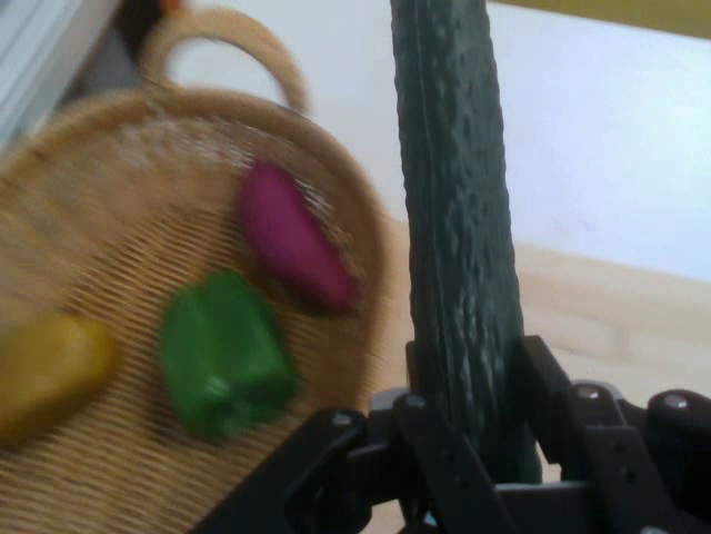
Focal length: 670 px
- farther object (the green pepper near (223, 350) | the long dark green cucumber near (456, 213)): green pepper
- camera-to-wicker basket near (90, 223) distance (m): 0.451
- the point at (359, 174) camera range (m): 0.417
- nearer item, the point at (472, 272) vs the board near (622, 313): point at (472, 272)
